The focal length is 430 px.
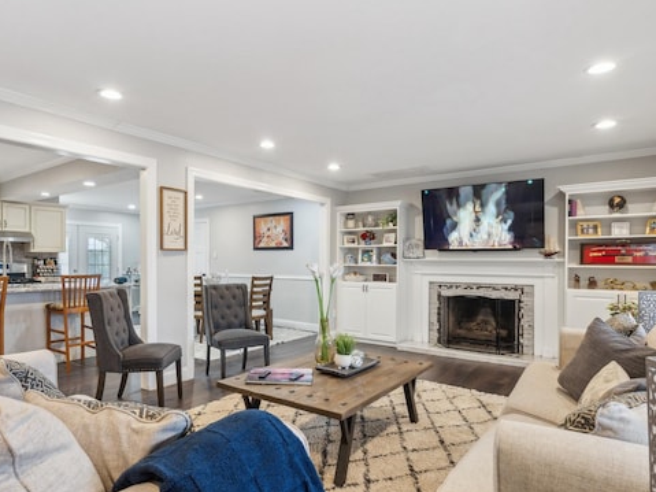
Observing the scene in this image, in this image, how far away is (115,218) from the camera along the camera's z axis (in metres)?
9.48

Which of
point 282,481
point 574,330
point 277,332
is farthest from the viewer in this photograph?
point 277,332

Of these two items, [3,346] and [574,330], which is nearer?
[574,330]

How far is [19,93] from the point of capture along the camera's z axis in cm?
286

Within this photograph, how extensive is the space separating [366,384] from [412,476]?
0.56m

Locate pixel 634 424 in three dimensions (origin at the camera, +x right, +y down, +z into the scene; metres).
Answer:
(0.91, 0.53, 1.36)

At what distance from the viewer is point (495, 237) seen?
555 cm

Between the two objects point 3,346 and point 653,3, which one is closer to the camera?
point 653,3

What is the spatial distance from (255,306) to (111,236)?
5.21m

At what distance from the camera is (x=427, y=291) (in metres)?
6.10

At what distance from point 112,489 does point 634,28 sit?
297 cm

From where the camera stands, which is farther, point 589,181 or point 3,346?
point 589,181

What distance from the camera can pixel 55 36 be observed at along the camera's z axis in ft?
7.14

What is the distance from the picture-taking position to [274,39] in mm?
2293

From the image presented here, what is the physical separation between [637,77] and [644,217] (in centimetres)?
244

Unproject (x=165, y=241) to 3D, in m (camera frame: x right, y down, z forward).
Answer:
(-1.55, -0.04, 3.96)

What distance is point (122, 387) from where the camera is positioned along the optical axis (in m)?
3.52

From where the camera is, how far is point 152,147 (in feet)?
12.9

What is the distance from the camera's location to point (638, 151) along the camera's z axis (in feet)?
15.8

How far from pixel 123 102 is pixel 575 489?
11.1 feet

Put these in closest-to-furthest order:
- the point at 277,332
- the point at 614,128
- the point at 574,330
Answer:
the point at 574,330 < the point at 614,128 < the point at 277,332

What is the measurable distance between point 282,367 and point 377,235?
3.84m

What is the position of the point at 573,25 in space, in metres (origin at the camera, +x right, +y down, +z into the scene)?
(1.22, -1.11, 2.25)
